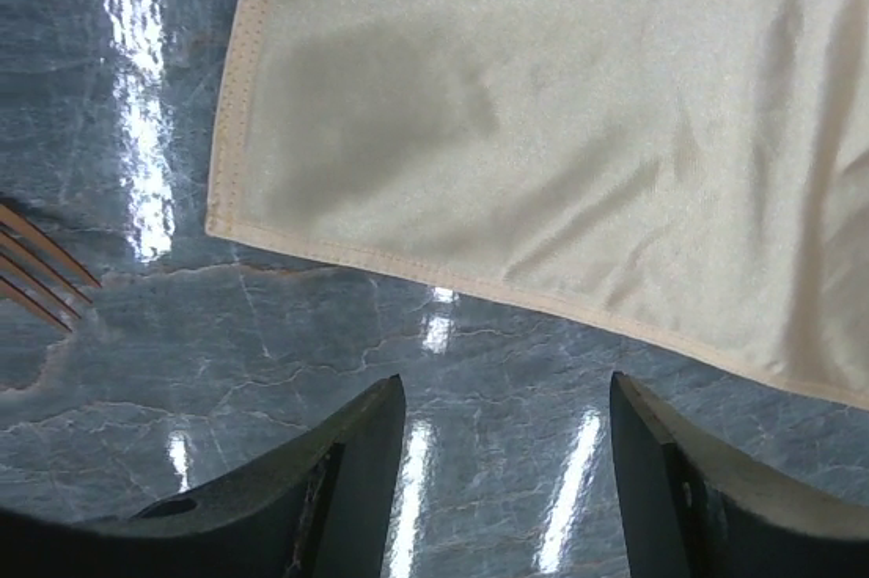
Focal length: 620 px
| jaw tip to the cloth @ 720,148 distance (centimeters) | 13.6 |
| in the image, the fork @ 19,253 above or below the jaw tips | above |
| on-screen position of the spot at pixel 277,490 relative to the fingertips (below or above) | below |
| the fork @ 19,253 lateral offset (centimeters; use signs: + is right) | -13.1 |
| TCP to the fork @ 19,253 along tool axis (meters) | 0.037 |
